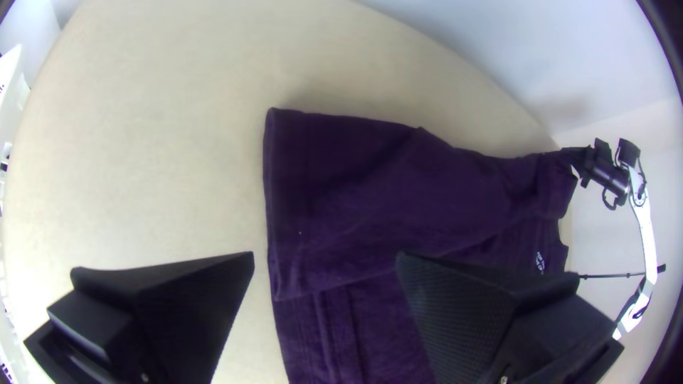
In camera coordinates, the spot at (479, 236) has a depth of 21.1 cm.
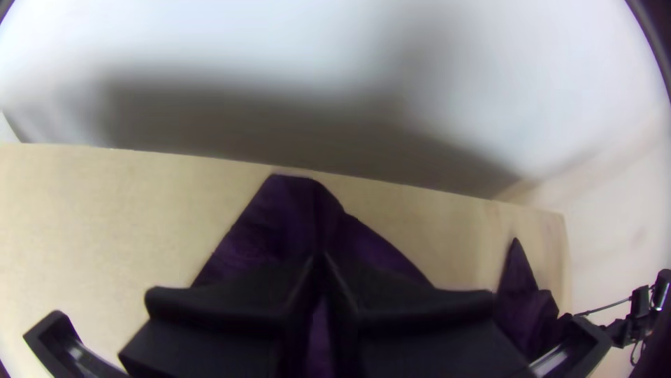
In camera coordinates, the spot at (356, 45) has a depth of 18.4 cm.
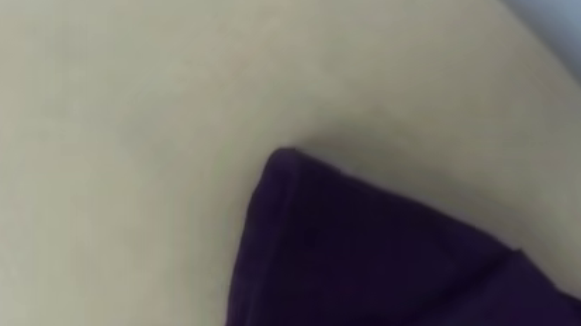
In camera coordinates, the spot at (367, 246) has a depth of 16.0 cm.
